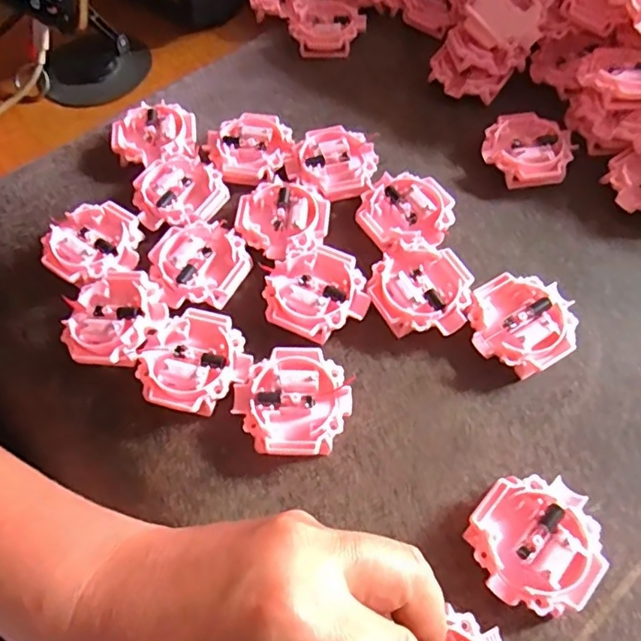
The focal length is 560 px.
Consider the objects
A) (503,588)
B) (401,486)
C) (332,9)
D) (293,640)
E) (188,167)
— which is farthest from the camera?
(332,9)

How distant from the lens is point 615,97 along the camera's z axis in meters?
0.327

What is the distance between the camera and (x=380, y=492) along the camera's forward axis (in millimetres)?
256

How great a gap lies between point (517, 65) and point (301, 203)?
0.183 m

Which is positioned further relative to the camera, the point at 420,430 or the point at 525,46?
the point at 525,46

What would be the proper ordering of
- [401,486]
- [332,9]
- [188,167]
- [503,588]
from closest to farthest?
[503,588]
[401,486]
[188,167]
[332,9]

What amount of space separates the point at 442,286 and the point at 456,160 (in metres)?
0.108

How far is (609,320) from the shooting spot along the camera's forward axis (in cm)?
29.8

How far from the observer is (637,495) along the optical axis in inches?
9.98

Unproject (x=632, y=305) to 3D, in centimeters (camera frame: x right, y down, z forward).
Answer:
(17.0, -0.8, 30.3)

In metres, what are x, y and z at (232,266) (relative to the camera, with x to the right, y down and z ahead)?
(-0.048, -0.029, 0.304)

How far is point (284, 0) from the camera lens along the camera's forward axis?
1.401ft

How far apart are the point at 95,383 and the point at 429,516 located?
17.8 centimetres

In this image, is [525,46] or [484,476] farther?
[525,46]

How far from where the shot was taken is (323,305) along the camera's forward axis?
0.944 feet

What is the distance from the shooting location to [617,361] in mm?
286

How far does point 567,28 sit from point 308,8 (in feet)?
0.606

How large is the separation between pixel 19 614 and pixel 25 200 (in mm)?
244

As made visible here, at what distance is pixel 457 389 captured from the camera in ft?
0.919

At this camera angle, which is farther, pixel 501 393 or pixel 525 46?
pixel 525 46

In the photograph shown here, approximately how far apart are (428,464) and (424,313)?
75 millimetres

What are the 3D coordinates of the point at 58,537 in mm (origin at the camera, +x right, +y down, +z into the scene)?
(-100, 83, 212)

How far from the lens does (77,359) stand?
0.281 metres
